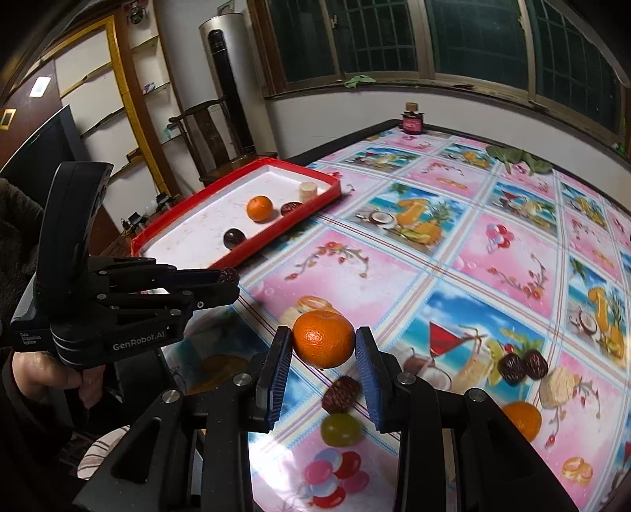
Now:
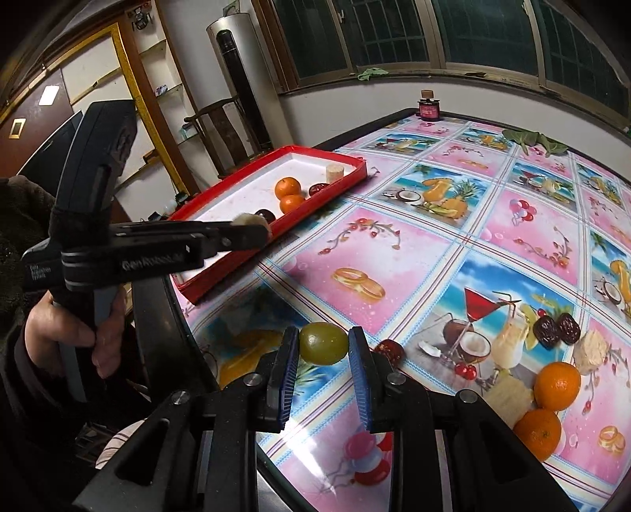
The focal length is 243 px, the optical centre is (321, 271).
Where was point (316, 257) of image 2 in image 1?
[282, 283]
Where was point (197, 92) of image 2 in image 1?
[185, 91]
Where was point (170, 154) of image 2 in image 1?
[153, 154]
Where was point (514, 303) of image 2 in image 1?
[480, 338]
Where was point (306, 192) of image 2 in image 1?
[278, 211]
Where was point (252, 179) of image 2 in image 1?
[228, 192]
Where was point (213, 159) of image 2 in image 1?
[195, 161]
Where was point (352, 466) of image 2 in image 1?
[310, 491]
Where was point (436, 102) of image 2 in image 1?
[420, 116]
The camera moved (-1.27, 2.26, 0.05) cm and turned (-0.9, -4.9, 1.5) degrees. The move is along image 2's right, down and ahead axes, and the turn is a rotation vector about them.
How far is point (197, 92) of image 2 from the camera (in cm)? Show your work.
Match in image 1: (185, 91)
Lens distortion: too large to triangulate
Depth by eye ≈ 135.4 cm
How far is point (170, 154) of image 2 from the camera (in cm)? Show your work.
Match in image 1: (153, 154)
Lens distortion: too large to triangulate
Depth by eye ≈ 151.5 cm
